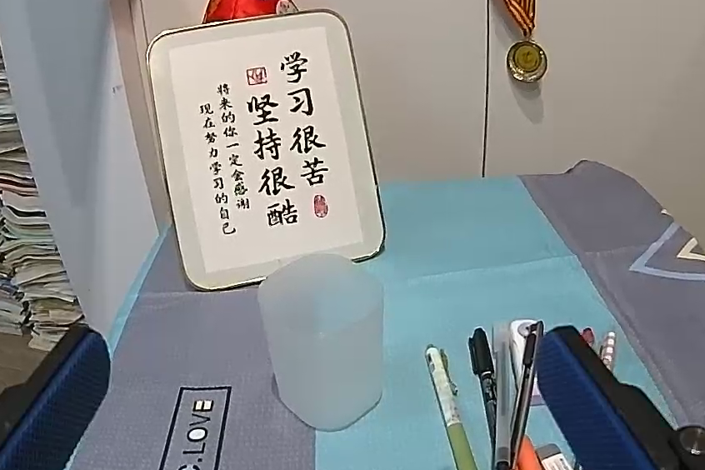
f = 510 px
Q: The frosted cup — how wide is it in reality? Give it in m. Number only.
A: 0.069
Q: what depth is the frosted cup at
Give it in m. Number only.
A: 0.314
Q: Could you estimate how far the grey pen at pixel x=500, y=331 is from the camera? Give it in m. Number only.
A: 0.368
